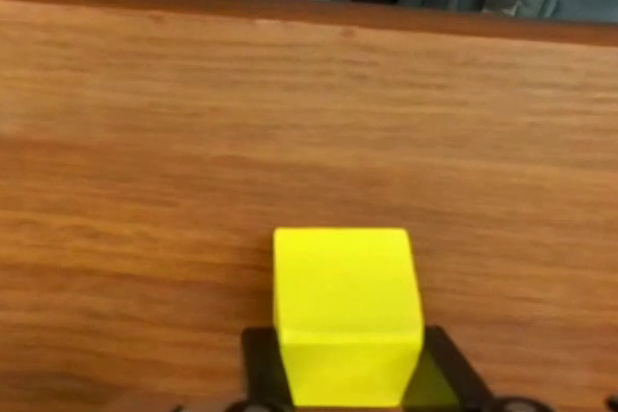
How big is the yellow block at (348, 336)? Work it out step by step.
Actual span ≈ 3.9 cm
Opposite edges: (348, 229), (348, 406)
Apparent span = 406 − 229 = 177 px
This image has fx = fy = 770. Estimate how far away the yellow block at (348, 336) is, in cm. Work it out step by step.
Distance from the camera = focal length × actual span ÷ apparent span = 770 × 3.9 ÷ 177 = 17.0 cm
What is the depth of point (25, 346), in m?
0.185
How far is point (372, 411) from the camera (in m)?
0.184
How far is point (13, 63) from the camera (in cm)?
17.5
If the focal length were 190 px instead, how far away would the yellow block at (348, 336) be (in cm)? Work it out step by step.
Distance from the camera = focal length × actual span ÷ apparent span = 190 × 3.9 ÷ 177 = 4.2 cm
